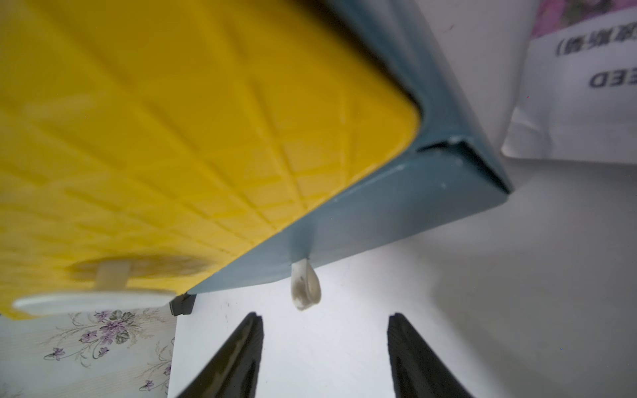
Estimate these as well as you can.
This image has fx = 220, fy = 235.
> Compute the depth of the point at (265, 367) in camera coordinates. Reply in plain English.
About 20.3 cm.
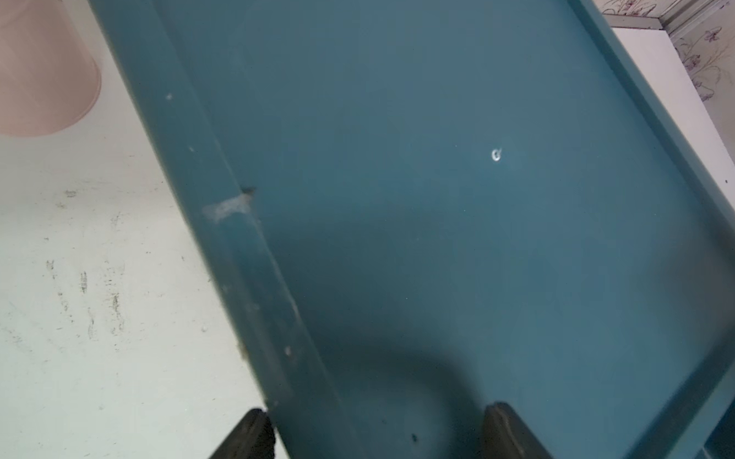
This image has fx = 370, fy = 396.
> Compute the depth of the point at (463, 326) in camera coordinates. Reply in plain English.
About 10.4 cm.
